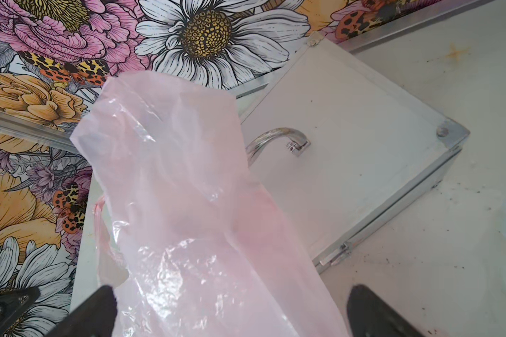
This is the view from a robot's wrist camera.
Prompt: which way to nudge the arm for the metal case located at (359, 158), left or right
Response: right

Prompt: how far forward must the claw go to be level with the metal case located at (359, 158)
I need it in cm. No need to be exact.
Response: approx. 11 centimeters

